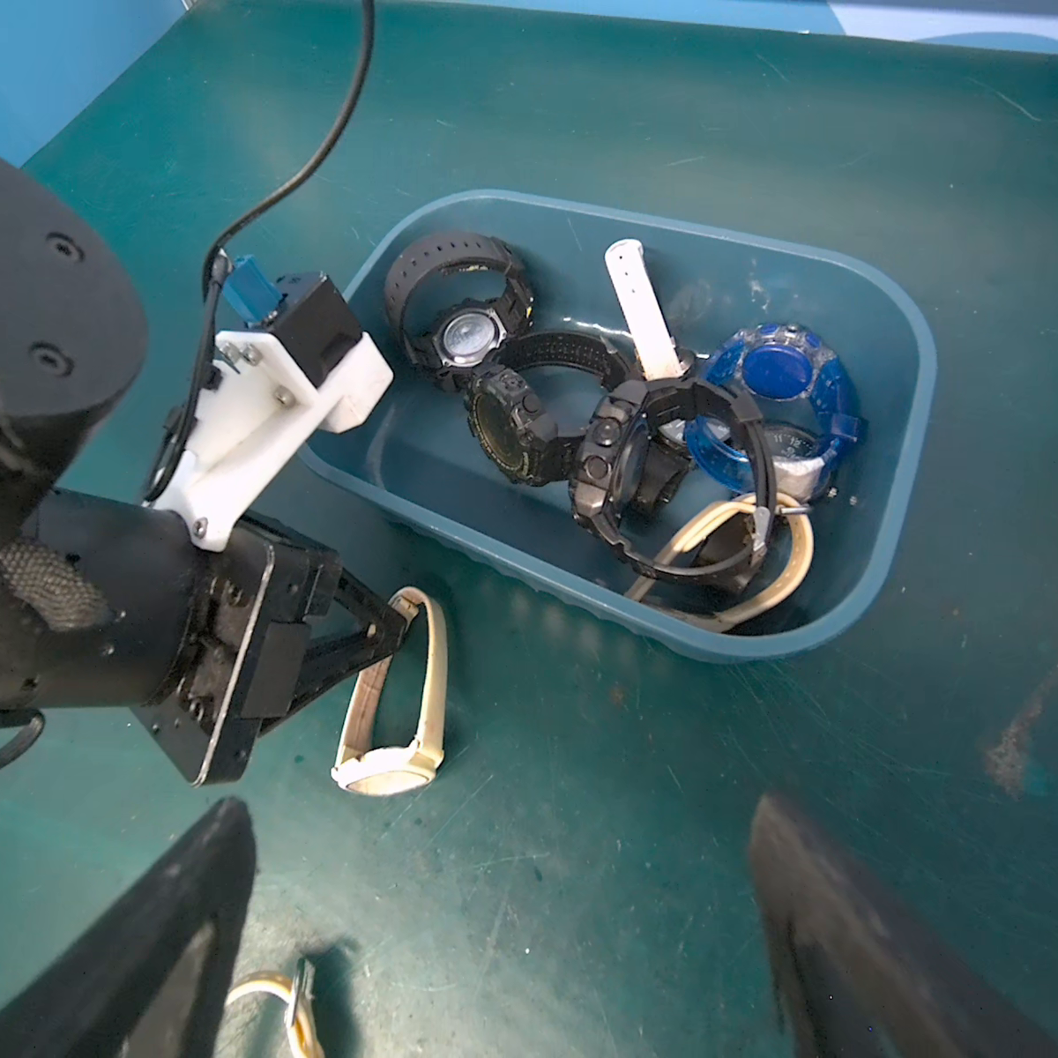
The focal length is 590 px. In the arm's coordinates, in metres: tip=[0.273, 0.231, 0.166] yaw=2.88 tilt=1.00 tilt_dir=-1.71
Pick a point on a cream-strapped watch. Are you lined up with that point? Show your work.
Cream-strapped watch: pixel (391, 769)
Spot straight below the gripper: (564, 869)
Offset right in the image: about -0.067 m
Offset up in the image: about 0.032 m
Image right, in the arm's axes = (cos(yaw), sin(yaw)) = (cos(2.88), sin(2.88)) = (-0.966, 0.259)
Image up, in the arm's axes = (-sin(yaw), cos(yaw)) = (-0.259, -0.966)
Move = offset right * image right + offset up * image up = -0.067 * (-0.966, 0.259) + 0.032 * (-0.259, -0.966) = (0.056, -0.048) m
New position = tip + move = (0.273, 0.231) + (0.056, -0.048) = (0.329, 0.183) m
Length of the move = sqrt(0.056^2 + (-0.048)^2) = 0.074 m
Lined up (within 0.02 m)? 0.074 >= 0.02, so no
